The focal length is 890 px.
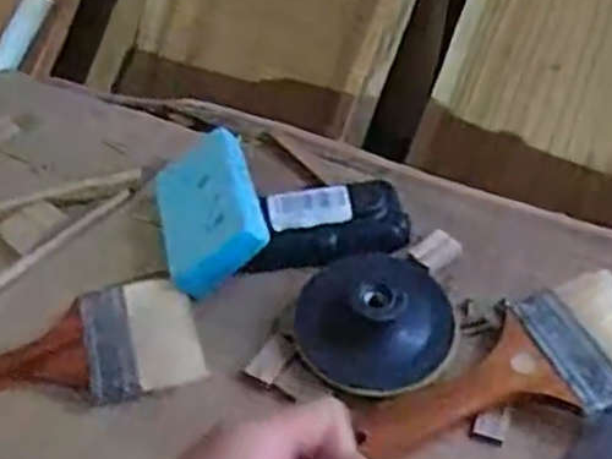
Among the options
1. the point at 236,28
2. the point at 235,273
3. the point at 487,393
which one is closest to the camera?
the point at 487,393

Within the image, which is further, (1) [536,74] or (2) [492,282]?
(1) [536,74]

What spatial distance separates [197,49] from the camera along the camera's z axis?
2.625 feet

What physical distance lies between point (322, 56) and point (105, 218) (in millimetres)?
262

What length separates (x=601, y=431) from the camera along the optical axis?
1.452ft

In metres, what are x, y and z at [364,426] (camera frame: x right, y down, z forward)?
(0.029, 0.099, 0.452)

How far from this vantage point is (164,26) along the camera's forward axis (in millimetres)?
810

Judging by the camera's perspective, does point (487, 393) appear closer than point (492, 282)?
Yes

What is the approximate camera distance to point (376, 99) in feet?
2.451

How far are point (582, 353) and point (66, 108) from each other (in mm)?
418

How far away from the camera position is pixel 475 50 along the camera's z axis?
71.1 cm

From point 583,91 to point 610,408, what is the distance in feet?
0.953

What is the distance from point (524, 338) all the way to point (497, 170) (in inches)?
9.83

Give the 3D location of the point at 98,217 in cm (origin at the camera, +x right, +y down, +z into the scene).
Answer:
(-13.5, -0.8, 57.4)

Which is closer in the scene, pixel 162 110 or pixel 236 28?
pixel 162 110

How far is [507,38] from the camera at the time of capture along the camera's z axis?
693 mm

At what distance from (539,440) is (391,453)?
74 mm

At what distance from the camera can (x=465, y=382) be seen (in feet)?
1.548

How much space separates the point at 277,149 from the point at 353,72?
0.471 ft

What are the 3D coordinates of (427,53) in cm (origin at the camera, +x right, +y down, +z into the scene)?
(10.5, -15.1, 75.9)

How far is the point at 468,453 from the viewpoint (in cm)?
45.0

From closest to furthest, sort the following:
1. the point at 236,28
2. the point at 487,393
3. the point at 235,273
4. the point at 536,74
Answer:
the point at 487,393, the point at 235,273, the point at 536,74, the point at 236,28

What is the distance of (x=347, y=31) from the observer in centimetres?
73.4
